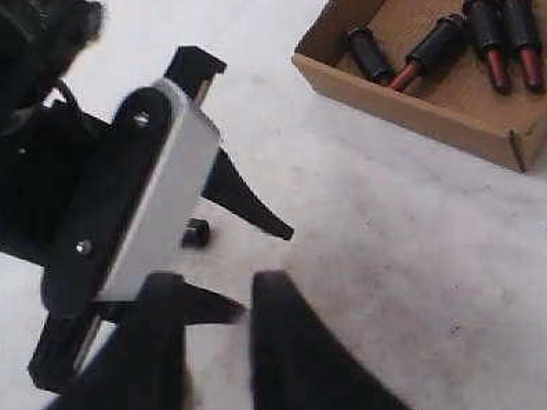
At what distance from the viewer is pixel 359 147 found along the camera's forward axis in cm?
42.9

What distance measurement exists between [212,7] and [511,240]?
0.31 m

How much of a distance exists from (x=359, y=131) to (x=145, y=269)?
0.831 feet

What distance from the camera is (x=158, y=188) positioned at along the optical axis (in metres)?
0.20

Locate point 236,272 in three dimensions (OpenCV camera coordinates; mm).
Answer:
(-23, 41, 423)

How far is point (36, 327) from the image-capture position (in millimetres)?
467

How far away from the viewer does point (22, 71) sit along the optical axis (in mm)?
216

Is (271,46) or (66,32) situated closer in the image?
(66,32)

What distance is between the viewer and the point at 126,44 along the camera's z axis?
57.6cm

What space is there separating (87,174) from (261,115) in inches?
10.14

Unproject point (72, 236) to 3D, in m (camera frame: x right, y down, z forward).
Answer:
(-0.066, 0.011, 0.221)

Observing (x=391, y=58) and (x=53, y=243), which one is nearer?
(x=53, y=243)

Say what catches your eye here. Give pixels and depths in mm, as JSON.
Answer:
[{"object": "cardboard box", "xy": [409, 101], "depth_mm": 383}]

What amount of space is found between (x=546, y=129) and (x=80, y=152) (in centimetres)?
24.8

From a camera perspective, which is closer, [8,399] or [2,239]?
[2,239]

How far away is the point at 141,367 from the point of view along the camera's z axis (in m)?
0.09

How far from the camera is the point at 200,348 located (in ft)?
1.34

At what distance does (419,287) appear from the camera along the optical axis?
0.37m
